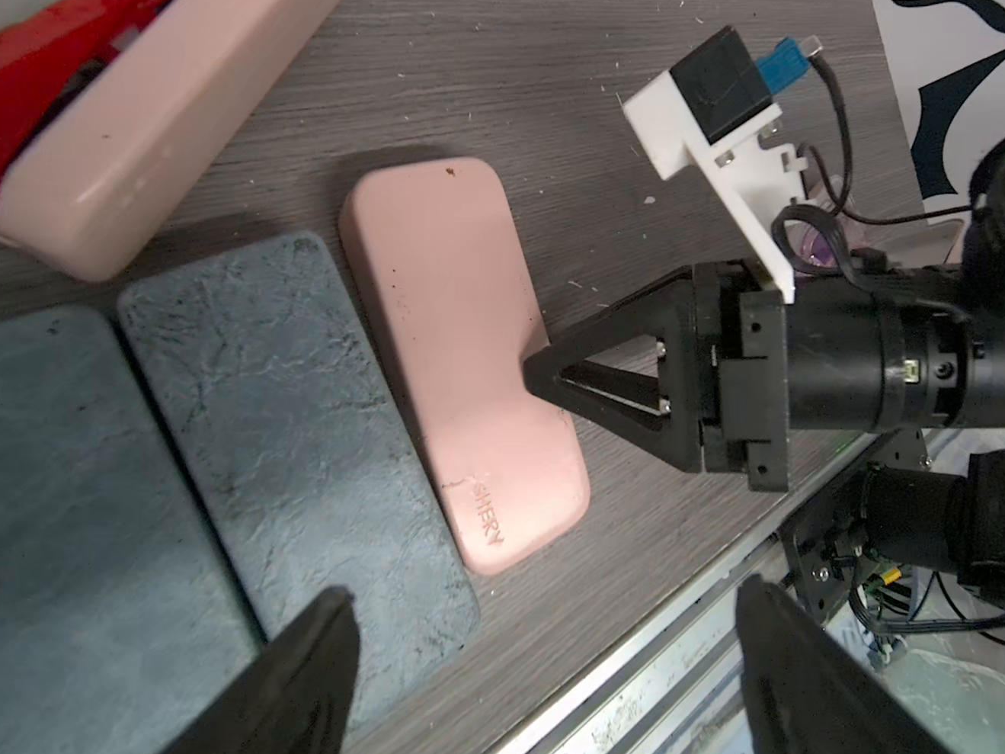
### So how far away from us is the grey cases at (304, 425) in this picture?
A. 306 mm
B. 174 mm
B.

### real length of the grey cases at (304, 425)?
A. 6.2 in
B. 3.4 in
A.

